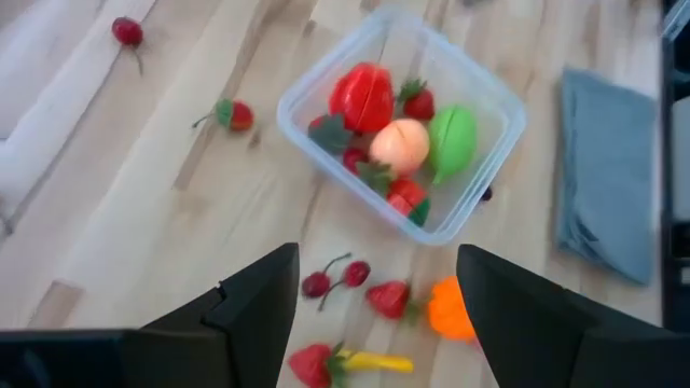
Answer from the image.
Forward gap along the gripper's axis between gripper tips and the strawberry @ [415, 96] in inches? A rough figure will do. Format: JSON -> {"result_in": 10}
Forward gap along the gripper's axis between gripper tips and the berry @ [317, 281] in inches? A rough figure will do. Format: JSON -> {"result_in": 6}
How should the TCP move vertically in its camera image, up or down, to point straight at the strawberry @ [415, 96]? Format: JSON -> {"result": "up"}
